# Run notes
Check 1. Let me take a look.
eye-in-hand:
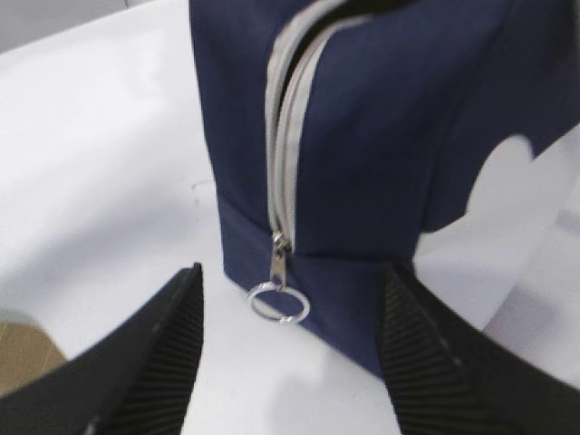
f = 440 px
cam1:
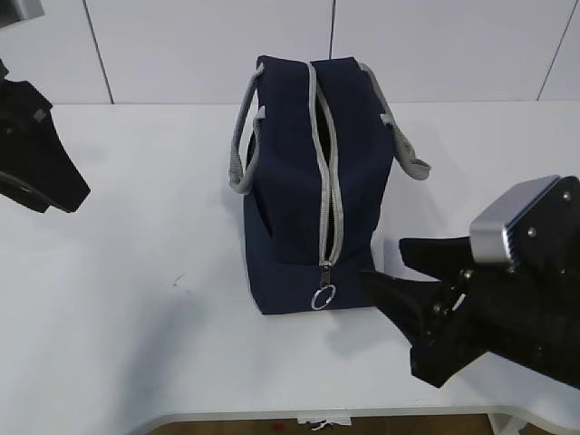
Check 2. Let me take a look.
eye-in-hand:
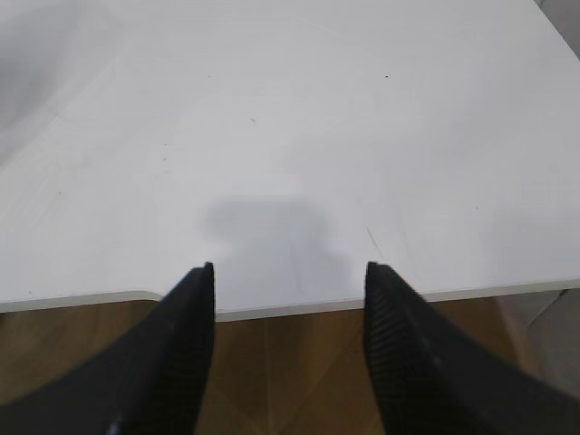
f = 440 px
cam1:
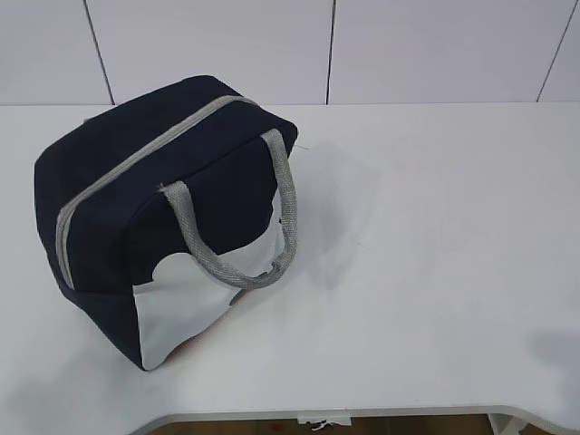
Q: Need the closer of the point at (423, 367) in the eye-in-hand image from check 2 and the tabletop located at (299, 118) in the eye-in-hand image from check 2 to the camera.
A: the point at (423, 367) in the eye-in-hand image from check 2
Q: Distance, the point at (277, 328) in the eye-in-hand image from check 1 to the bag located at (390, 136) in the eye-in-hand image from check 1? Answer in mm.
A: 178 mm
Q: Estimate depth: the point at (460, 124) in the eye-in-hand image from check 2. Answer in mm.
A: 439 mm
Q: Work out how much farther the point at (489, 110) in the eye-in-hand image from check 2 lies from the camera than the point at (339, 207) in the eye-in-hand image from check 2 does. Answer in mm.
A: 66 mm
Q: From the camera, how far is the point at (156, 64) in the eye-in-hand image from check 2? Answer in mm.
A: 500 mm
